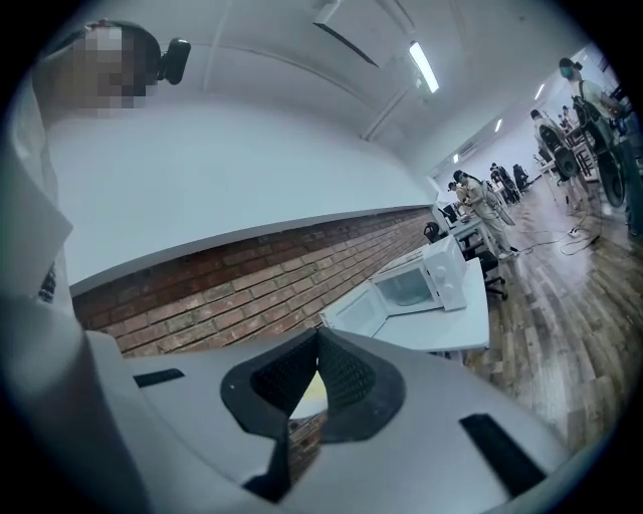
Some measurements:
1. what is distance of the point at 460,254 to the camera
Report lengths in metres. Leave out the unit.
0.598
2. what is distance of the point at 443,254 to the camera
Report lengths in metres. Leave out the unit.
0.475
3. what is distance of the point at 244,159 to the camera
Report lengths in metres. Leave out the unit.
0.696
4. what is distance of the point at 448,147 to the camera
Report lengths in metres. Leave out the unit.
2.184
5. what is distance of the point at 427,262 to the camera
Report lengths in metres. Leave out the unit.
0.533
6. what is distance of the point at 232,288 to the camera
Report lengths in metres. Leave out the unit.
0.570
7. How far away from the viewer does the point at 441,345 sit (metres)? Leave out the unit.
0.357
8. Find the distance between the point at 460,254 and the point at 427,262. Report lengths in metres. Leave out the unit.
0.274
